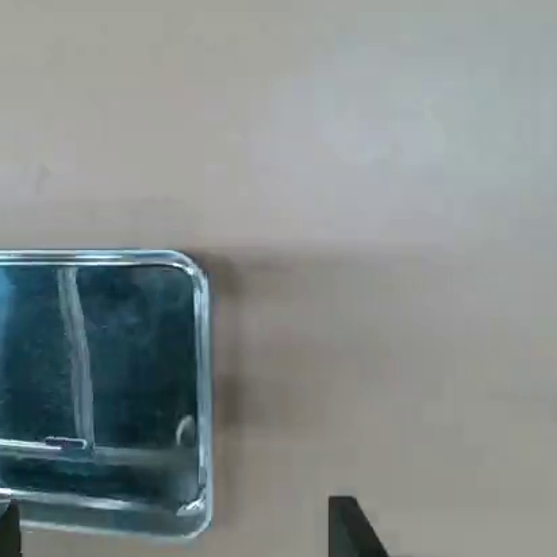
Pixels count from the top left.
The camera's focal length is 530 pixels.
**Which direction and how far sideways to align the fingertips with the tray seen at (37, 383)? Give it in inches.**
Should be 4.6 in to the left.

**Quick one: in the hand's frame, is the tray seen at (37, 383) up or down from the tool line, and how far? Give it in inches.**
Move 0.8 in down.

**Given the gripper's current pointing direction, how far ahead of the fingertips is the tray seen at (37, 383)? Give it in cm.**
About 22.8 cm, forward only.

